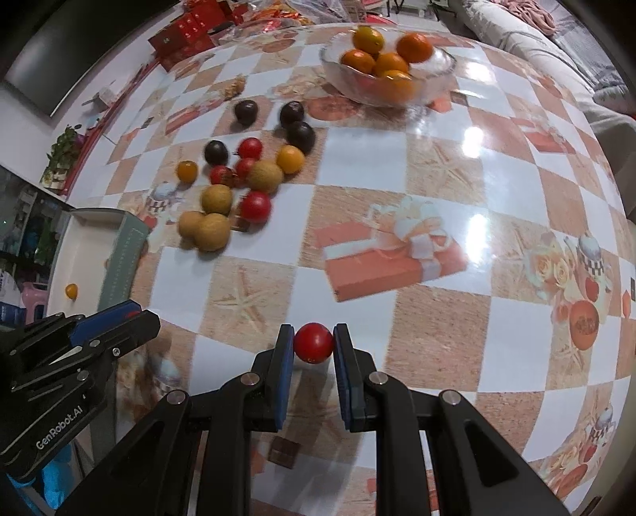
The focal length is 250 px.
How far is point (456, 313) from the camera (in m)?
0.133
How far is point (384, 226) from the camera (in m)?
0.156
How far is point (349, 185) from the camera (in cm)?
16.9
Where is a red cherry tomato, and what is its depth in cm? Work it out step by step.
Pixel: (312, 341)
Opposite edges: (299, 329), (327, 357)
Apparent size = √((327 − 299)² + (357 − 329)²) = 40 px
Real size ≈ 1.9 cm
Distance from the camera = focal length × real size ÷ apparent size = 250 × 1.9 ÷ 40 = 11.9 cm
